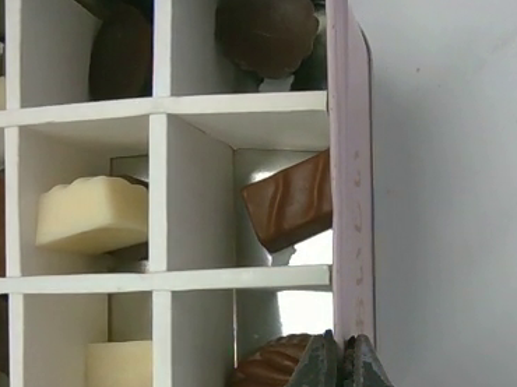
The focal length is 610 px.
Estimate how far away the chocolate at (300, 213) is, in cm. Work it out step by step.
Actual size: about 2.0 cm
Edge pixels: (282, 171), (311, 236)
Size in the image = sqrt((311 - 282)^2 + (236 - 171)^2) = 71 px
Distance from the camera = focal length * actual size / size in the image = 610 * 2.0 / 71 = 17.2 cm
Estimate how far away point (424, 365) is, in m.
0.234
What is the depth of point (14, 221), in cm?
16.0
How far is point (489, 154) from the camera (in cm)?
23.7
